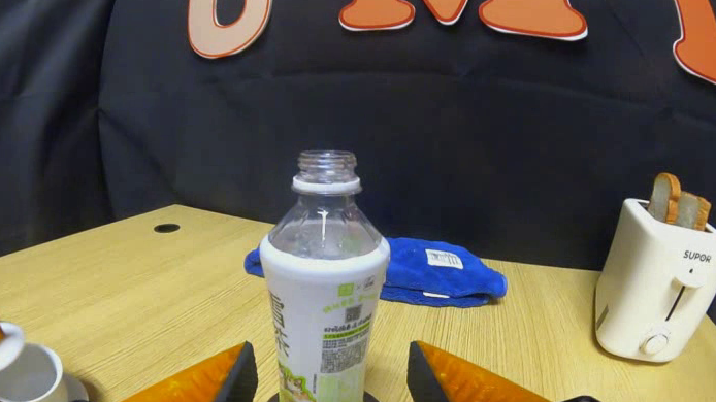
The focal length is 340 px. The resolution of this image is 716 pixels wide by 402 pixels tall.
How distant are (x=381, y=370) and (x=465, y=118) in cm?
41.4

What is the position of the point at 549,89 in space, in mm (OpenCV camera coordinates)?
(297, -193, 423)

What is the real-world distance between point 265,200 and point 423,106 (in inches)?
15.07

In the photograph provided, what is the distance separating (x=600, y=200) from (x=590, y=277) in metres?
0.149

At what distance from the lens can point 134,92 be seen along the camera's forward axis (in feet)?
2.375

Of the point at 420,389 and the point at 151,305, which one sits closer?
the point at 420,389

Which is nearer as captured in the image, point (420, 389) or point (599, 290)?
point (420, 389)

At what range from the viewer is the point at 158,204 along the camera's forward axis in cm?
81.6

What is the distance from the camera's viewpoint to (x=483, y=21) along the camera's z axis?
415 mm

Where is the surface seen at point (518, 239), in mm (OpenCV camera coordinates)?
(273, 72, 513)

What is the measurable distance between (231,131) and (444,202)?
45.9 centimetres

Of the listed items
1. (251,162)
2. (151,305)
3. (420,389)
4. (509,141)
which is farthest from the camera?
(251,162)

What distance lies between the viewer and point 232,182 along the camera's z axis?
27.32 inches

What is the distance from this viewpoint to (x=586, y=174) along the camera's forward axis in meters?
0.441

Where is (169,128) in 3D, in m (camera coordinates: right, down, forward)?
(-0.468, -0.212, 0.720)

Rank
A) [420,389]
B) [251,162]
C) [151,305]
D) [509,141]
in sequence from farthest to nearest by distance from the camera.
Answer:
[251,162], [509,141], [151,305], [420,389]

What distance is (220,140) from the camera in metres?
0.674

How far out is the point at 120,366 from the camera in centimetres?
21.9

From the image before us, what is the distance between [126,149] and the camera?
2.568ft

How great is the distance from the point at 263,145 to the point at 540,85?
52.0cm

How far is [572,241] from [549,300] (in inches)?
5.78

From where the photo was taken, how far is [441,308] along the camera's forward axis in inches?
15.50

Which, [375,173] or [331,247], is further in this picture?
[375,173]
